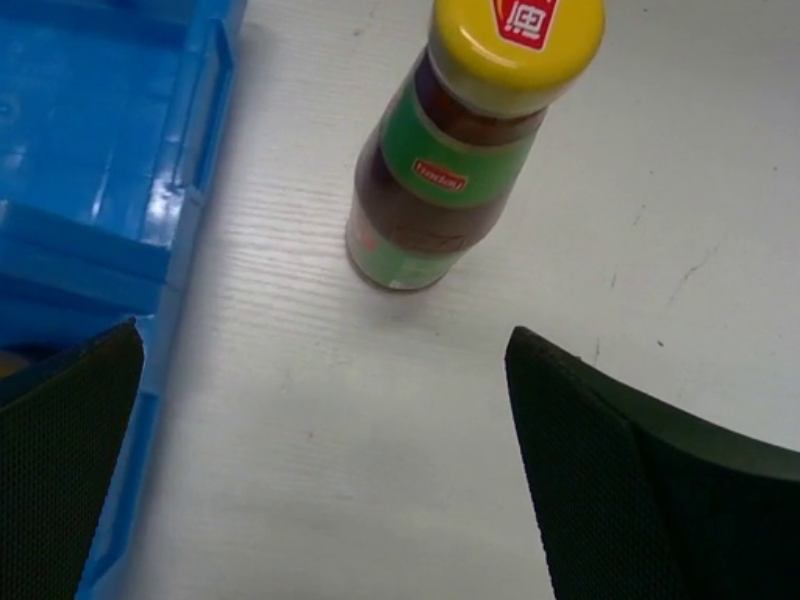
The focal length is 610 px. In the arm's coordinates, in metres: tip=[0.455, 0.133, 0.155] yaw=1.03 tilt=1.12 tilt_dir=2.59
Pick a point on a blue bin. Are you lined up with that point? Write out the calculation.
Blue bin: at (42, 33)
Where the gripper would land if it went straight down: (325, 376)
Error right in the image ≈ -0.147 m
Error up in the image ≈ 0.172 m
Image right, in the arm's axes = (cos(yaw), sin(yaw)) = (cos(1.03), sin(1.03)) = (0.515, 0.857)
Image up, in the arm's axes = (-sin(yaw), cos(yaw)) = (-0.857, 0.515)
Move = error right × image right + error up × image up = -0.147 × (0.515, 0.857) + 0.172 × (-0.857, 0.515) = (-0.223, -0.037) m
Target = tip + move = (0.455, 0.133) + (-0.223, -0.037) = (0.232, 0.096) m
Distance to move = √((-0.223)² + (-0.037)²) = 0.226 m
Lined up (within 0.02 m)? 0.226 ≥ 0.02, so no
